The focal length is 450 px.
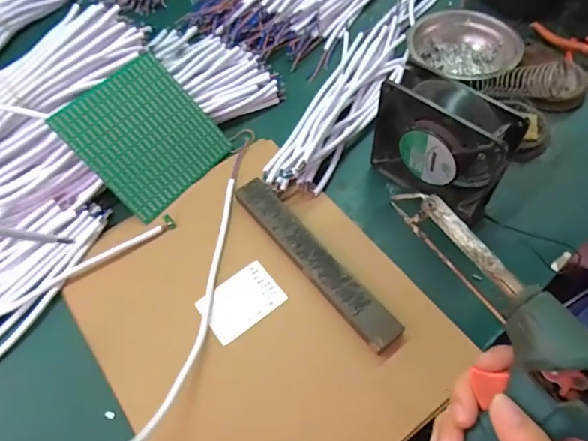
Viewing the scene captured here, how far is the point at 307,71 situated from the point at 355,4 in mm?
153

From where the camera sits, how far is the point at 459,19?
0.575m

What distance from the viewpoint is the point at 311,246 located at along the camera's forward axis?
0.413 metres

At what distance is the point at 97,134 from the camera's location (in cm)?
44.4

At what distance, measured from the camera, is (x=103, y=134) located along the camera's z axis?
1.463 feet

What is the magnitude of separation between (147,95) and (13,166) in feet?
0.489

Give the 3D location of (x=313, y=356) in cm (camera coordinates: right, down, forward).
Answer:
(1.7, 11.8, 38.9)

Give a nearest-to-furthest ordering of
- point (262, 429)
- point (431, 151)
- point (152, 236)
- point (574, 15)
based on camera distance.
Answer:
point (262, 429), point (431, 151), point (152, 236), point (574, 15)

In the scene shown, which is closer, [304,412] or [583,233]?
[304,412]

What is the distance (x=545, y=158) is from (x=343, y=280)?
10.89 inches

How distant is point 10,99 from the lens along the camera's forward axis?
0.433 metres

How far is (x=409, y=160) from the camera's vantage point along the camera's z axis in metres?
0.432

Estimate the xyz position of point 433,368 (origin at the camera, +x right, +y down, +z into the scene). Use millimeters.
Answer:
(112, 120, 362)

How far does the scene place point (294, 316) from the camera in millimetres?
401

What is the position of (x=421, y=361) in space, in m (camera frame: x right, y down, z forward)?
(0.104, 0.116, 0.367)

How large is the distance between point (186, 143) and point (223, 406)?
26.9cm

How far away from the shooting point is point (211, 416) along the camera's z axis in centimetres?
36.1

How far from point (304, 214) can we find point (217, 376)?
0.171 metres

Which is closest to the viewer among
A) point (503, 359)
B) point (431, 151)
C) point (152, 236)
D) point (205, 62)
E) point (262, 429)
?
point (503, 359)

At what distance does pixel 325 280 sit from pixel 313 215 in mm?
78

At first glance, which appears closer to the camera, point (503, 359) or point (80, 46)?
point (503, 359)

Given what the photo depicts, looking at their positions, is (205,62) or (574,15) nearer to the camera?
(205,62)

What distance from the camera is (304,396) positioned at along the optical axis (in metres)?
0.375
